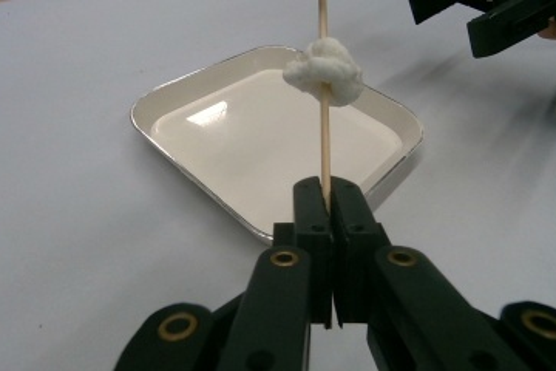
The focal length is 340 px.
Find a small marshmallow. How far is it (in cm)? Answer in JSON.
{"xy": [323, 65], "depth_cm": 11.9}
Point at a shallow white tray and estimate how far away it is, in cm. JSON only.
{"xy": [227, 121], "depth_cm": 23.3}
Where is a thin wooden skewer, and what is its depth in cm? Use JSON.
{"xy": [326, 183], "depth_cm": 10.6}
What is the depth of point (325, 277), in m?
0.079
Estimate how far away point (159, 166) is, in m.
0.201
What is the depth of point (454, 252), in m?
0.184
